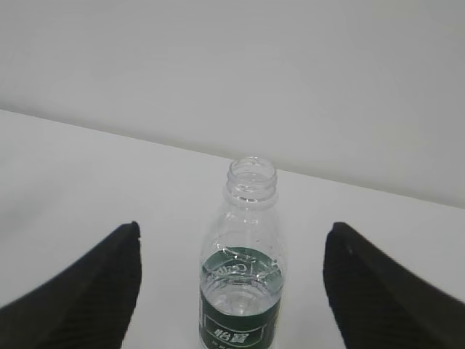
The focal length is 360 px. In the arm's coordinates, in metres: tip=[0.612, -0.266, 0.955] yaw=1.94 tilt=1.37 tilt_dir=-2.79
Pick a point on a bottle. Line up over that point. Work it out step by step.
Bottle: pixel (243, 270)
Spot straight below the gripper: below the image
Gap right in the image ≈ 0.018 m
Gap up in the image ≈ 0.063 m
Image right, in the arm's axes = (cos(yaw), sin(yaw)) = (cos(1.94), sin(1.94)) = (-0.361, 0.933)
Image up, in the arm's axes = (-sin(yaw), cos(yaw)) = (-0.933, -0.361)
Move = gap right · image right + gap up · image up = 0.018 · (-0.361, 0.933) + 0.063 · (-0.933, -0.361) = (-0.065, -0.006) m
New position = tip + move = (0.612, -0.266) + (-0.065, -0.006) = (0.547, -0.272) m
Length of the move = √((-0.065)² + (-0.006)²) = 0.065 m
Lined up to begin with (within 0.02 m)? 0.065 ≥ 0.02, so no
